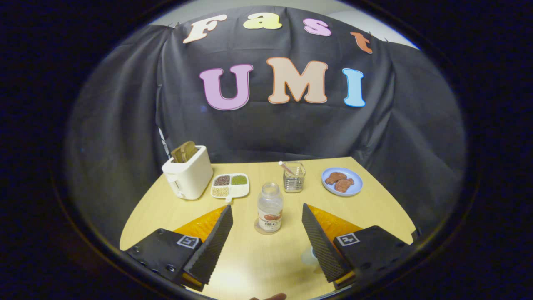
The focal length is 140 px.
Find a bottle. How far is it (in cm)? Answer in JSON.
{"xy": [270, 206], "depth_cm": 26.2}
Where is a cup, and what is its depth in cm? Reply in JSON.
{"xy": [309, 255], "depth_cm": 25.0}
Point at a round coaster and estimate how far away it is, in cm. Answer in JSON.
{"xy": [258, 229], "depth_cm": 34.2}
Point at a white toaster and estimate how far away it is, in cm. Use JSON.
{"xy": [188, 171], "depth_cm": 37.9}
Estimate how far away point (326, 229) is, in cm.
8.5
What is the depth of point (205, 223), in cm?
9.1
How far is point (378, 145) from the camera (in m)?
0.829
